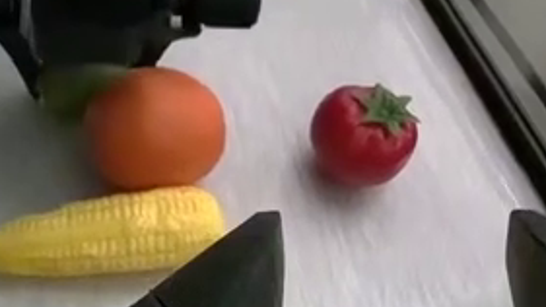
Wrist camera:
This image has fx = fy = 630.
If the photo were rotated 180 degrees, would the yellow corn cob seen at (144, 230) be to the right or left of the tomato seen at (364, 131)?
Right.
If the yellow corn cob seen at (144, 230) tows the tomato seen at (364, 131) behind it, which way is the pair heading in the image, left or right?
Left.
